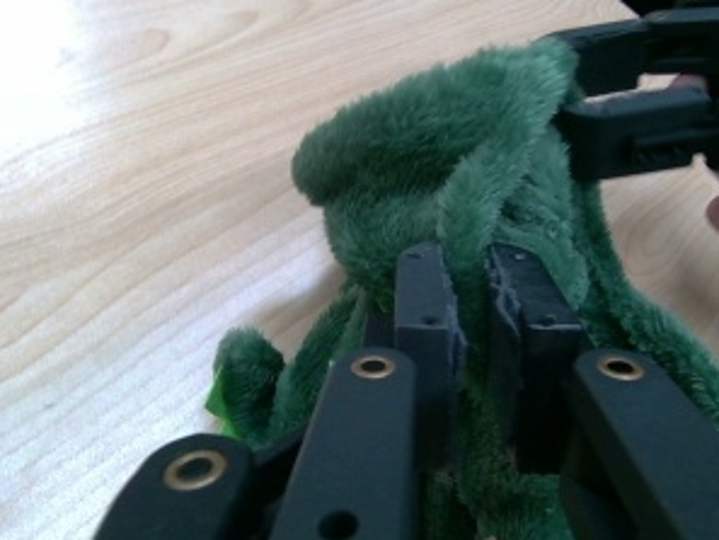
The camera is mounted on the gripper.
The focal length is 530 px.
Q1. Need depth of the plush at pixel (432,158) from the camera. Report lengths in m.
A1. 0.115 metres.

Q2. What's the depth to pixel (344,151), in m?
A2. 0.133 metres.

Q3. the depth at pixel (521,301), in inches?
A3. 3.1 inches.

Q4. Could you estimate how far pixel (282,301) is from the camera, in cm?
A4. 18.9 centimetres.

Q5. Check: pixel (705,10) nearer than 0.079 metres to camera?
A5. No.

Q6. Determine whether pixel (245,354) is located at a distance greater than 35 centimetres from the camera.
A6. No.

